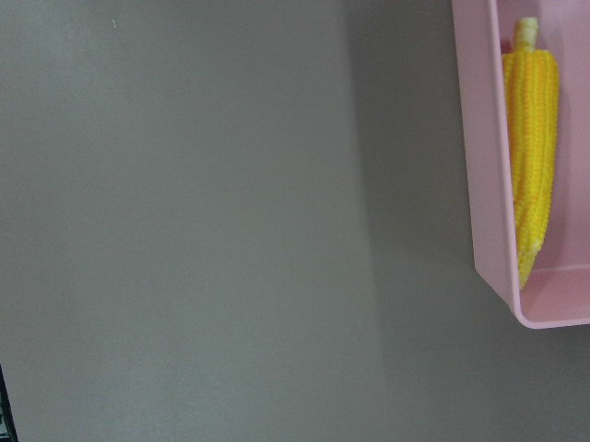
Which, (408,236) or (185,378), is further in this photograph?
(185,378)

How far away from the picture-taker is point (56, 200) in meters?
0.39

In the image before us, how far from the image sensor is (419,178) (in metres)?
0.37

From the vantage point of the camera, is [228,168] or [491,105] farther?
[228,168]

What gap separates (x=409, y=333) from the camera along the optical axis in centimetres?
38.6

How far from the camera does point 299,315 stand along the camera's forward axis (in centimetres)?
39.0

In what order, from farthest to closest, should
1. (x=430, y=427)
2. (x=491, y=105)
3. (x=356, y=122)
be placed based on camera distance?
(x=430, y=427) > (x=356, y=122) > (x=491, y=105)

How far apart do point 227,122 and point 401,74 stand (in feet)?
0.51

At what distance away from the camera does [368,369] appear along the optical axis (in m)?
0.39

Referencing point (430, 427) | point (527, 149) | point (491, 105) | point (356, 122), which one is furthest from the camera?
point (430, 427)

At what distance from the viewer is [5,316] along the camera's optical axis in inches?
16.06

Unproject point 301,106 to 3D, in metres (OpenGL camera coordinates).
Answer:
(0.006, 0.101, -0.369)

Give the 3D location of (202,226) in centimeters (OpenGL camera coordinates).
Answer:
(-8.4, -0.2, -38.6)

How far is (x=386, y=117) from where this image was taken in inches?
14.39

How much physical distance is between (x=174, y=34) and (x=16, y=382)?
362 millimetres

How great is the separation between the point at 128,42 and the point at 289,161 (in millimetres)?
173

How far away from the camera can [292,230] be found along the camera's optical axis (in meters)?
0.38

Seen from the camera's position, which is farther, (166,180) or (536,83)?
(166,180)

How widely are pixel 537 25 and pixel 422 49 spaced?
0.10m

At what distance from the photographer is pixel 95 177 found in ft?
1.27

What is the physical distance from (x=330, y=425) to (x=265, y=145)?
265 mm

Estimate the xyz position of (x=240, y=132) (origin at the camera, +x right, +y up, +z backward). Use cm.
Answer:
(-4.8, 8.0, -37.5)

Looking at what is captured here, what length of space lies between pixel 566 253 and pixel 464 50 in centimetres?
19.5
